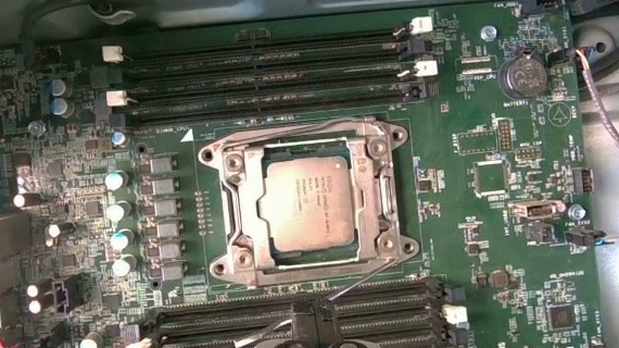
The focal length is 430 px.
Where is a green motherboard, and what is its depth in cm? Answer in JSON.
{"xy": [465, 95], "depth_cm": 21.6}
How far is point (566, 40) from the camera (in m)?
0.218
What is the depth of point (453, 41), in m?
0.216
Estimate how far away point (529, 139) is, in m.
0.217
